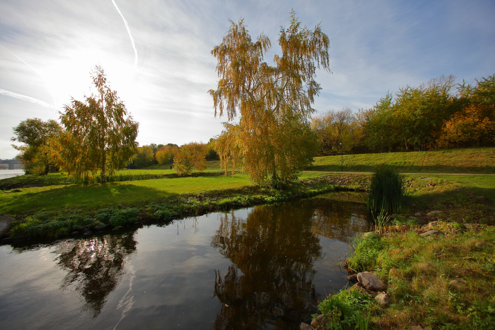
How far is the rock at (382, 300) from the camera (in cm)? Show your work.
Edge pixels: (374, 299), (389, 299)
Physical size ≈ 28.9 cm
Size in the image = 389 − 374 = 15 px
Focal length ≈ 200 px
Depth = focal length × physical size / size in the image = 200 × 28.9 / 15 = 385.3 cm
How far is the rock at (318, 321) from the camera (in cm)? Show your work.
Edge pixels: (311, 321), (326, 321)
Physical size ≈ 28.4 cm
Size in the image = 326 − 311 = 15 px
Depth = focal length × physical size / size in the image = 200 × 28.4 / 15 = 378.7 cm
